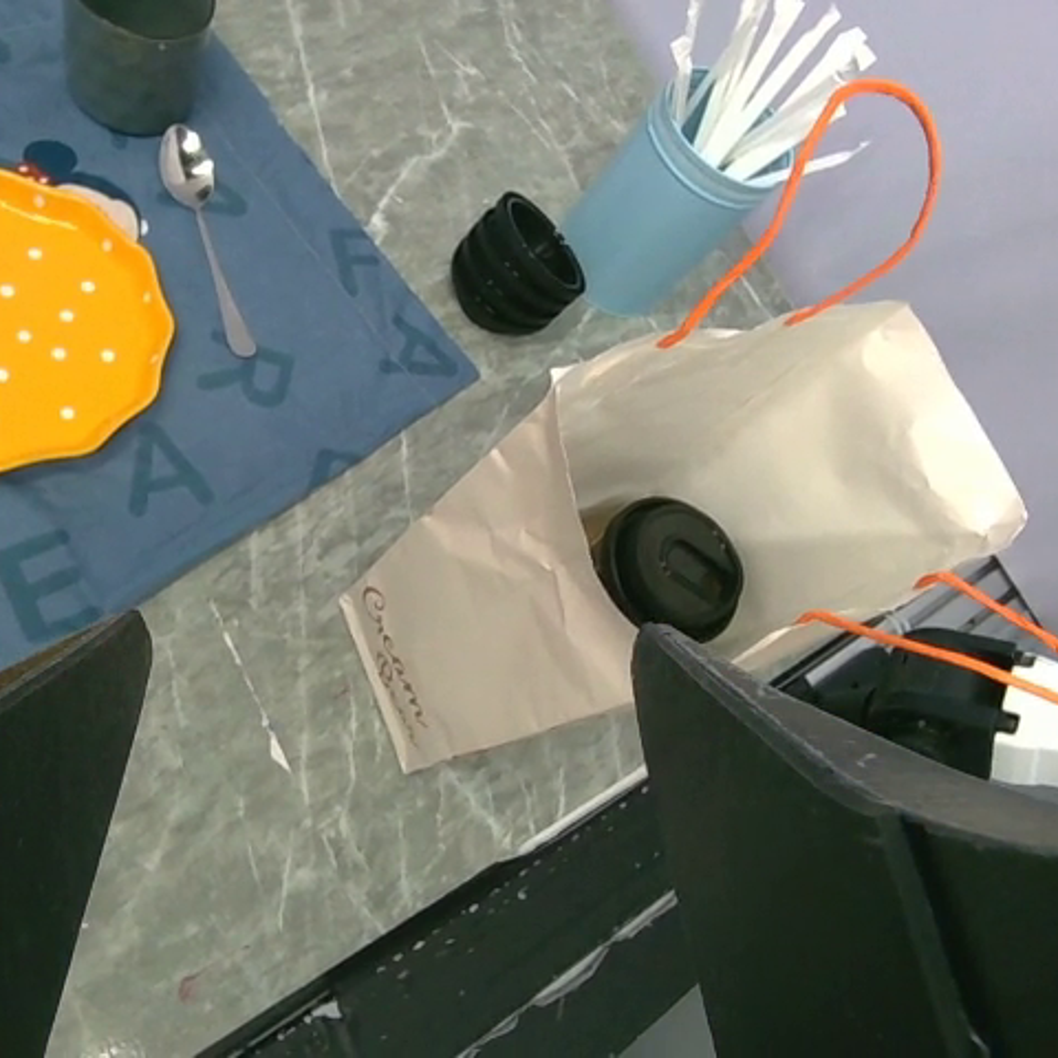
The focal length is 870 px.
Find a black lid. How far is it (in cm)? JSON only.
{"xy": [668, 563], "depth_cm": 48.2}
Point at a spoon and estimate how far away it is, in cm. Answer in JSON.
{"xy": [188, 170], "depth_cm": 57.3}
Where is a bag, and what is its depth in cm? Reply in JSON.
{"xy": [825, 439], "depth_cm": 44.5}
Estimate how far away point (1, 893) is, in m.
0.098
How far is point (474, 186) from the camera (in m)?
0.694
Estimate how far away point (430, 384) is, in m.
0.607
